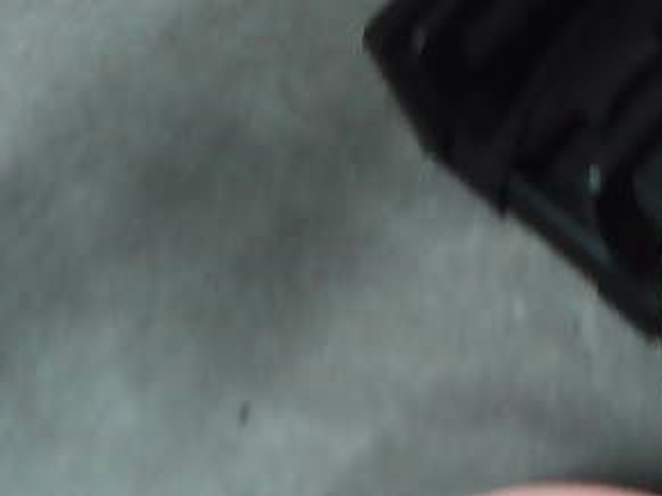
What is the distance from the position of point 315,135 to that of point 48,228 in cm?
11.1

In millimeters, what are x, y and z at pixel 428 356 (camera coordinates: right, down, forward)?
(33, 37, 351)

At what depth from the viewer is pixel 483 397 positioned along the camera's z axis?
1.114ft

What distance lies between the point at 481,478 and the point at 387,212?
10.3cm

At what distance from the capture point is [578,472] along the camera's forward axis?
32.0 cm

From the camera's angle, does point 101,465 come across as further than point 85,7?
No

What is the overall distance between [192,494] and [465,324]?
0.371 ft

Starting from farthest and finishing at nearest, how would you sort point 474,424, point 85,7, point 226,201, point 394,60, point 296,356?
1. point 85,7
2. point 226,201
3. point 296,356
4. point 474,424
5. point 394,60

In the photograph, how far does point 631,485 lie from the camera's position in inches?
12.32

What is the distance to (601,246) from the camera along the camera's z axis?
31.0 cm

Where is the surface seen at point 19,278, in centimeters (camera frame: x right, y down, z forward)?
(-11.8, 1.3, 41.5)

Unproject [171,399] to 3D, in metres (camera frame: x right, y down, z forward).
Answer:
(-0.057, 0.055, 0.378)

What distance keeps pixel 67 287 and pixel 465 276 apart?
6.07 inches

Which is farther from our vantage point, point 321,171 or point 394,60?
point 321,171

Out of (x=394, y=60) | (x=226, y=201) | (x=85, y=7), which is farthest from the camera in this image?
(x=85, y=7)

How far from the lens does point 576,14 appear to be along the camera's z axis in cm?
34.2

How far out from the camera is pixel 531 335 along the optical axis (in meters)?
0.341

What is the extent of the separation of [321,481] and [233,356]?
58 millimetres

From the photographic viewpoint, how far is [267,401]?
1.198 feet

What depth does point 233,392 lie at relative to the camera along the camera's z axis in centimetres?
37.1

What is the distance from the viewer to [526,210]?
1.123ft

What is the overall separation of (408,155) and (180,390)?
0.118m
